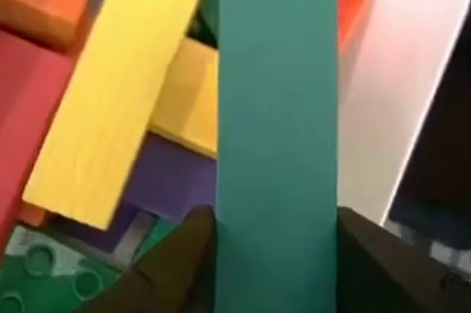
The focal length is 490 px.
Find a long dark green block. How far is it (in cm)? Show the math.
Location: (276, 142)
Endpoints: (218, 144), (337, 146)
Span in pixels = sqrt((337 - 218)^2 + (146 - 144)^2) = 119 px
Physical span: about 2.4 cm
Depth = focal length * physical span / span in pixels = 490 * 2.4 / 119 = 9.9 cm
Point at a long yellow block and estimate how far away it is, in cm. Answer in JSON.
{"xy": [108, 89], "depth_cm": 13.3}
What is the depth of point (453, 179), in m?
0.77
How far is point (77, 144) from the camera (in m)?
0.13
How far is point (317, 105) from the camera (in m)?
0.10
